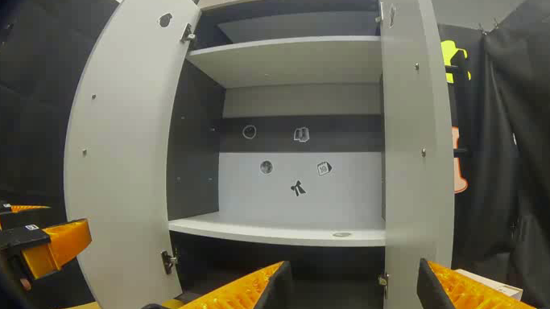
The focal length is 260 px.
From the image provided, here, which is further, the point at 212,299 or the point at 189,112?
the point at 189,112

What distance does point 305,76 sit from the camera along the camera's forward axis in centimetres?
70.0

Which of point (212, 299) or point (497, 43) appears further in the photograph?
point (497, 43)

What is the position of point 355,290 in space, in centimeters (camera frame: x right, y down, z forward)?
(16.6, 37.2, 51.3)

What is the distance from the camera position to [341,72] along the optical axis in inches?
25.41

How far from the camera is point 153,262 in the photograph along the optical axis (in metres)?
0.445

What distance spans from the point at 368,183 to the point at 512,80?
784mm

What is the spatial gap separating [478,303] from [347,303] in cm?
48.7

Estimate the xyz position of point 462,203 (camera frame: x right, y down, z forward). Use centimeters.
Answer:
(71.6, 22.8, 78.7)

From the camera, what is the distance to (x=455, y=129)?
84.1 centimetres

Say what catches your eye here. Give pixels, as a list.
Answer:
- small light-coloured box [488,282]

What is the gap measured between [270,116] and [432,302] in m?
0.726

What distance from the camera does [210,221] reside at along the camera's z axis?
0.591 meters

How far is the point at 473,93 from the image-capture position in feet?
2.716

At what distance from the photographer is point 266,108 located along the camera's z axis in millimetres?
782

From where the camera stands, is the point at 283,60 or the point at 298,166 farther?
the point at 298,166

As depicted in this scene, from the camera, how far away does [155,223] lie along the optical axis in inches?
19.05

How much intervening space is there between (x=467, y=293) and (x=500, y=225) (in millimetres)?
1043
